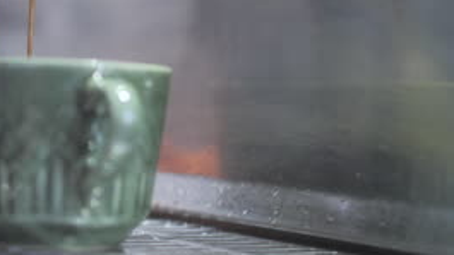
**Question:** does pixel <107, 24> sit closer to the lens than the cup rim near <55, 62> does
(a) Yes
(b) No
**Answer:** b

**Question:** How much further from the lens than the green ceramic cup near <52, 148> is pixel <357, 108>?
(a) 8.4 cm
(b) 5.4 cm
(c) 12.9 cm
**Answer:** a

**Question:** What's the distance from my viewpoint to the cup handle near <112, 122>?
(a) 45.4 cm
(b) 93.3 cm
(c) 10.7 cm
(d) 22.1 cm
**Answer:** a

